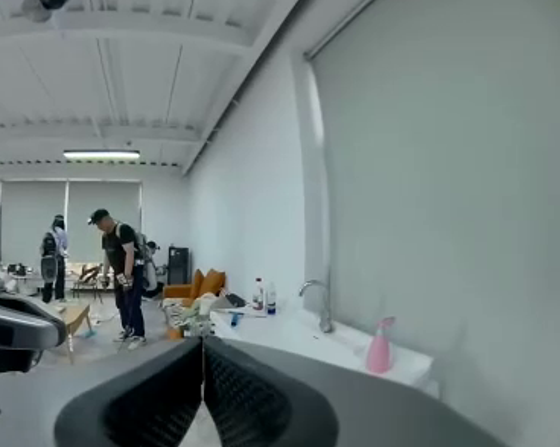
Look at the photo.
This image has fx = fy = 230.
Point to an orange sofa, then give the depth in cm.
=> x=204, y=283, 260 centimeters
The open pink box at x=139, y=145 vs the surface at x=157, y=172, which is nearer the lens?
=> not in view
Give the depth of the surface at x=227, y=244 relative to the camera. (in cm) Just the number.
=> 259
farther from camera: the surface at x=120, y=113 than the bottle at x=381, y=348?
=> yes
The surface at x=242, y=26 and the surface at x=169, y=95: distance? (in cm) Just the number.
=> 121
